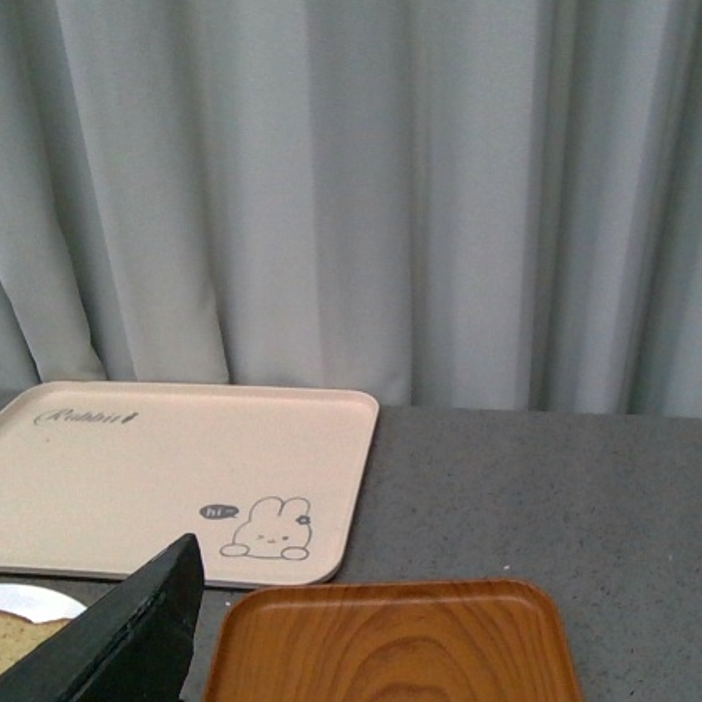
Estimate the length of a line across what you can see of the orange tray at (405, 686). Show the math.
Real size ≈ 22.1 cm
Edges: (208, 686), (577, 686)
Size in the image = 577 − 208 = 369 px
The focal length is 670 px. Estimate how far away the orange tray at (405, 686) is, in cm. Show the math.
Distance = focal length × real size ÷ size in the image = 670 × 22.1 ÷ 369 = 40.1 cm
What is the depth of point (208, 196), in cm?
60.7
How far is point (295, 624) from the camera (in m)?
0.442
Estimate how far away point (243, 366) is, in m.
0.698
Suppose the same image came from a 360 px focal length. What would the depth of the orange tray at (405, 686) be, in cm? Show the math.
Distance = focal length × real size ÷ size in the image = 360 × 22.1 ÷ 369 = 21.6 cm
